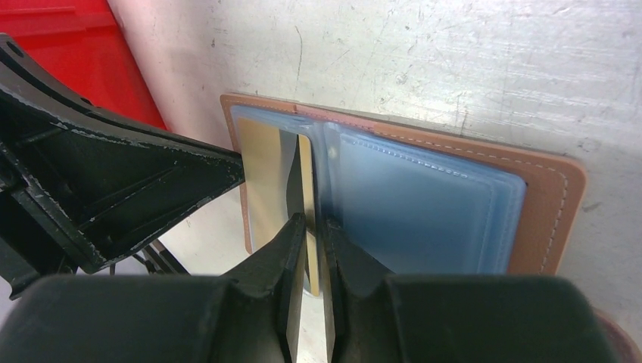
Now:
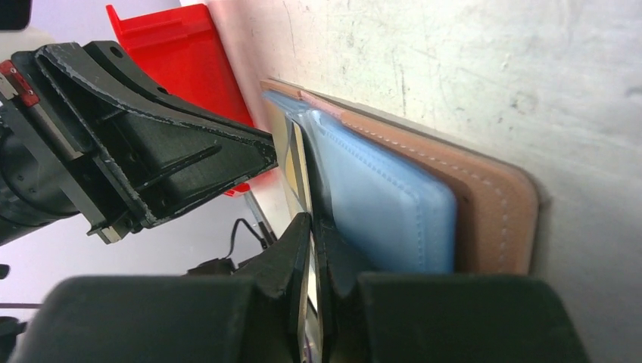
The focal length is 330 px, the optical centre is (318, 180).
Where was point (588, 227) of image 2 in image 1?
[620, 217]
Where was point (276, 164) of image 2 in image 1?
[242, 181]
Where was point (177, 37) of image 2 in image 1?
[70, 29]
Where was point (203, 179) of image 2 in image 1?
[157, 201]
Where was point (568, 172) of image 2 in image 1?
[612, 186]
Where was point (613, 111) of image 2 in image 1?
out of view
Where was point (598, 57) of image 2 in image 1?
out of view
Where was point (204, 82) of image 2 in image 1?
[107, 85]
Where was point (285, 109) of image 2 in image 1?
[280, 123]
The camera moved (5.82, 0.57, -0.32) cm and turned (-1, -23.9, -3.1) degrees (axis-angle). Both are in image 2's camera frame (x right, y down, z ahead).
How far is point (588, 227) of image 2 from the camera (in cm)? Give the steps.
In image 1: (620, 217)
Lens distortion: small
Corrected for the turn = (620, 217) rotated by (1, 23.9, 3.1) degrees = (1063, 275)
Parallax in x = 1063 − 588 = 475 px
Pixels from centre = 1063 − 318 = 745 px
Depth = (focal length × move right − pixels from centre × move ahead) / parallax = (330 × 5.82 − 745 × (-0.32)) / 475 = (1920.6 − (-238.4)) / 475 = 2159 / 475 = 4.5 cm
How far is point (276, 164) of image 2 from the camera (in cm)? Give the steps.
In image 1: (242, 181)
Lens distortion: small
Corrected for the turn = (242, 181) rotated by (1, 23.9, 3.1) degrees = (382, 175)
Parallax in x = 382 − 276 = 106 px
Pixels from centre = 382 − 318 = 64 px
Depth = (focal length × move right − pixels from centre × move ahead) / parallax = (330 × 5.82 − 64 × (-0.32)) / 106 = (1920.6 − (-20.48)) / 106 = 1941.08 / 106 = 18.3 cm
